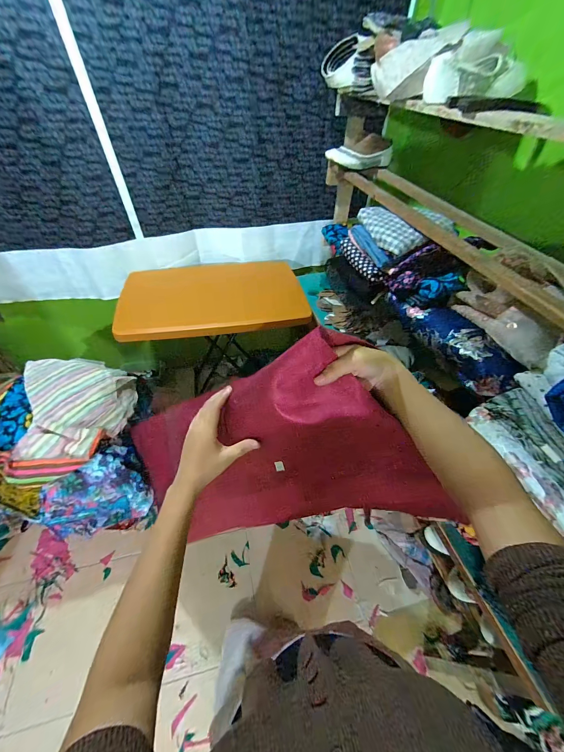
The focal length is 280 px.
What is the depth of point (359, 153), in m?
1.002
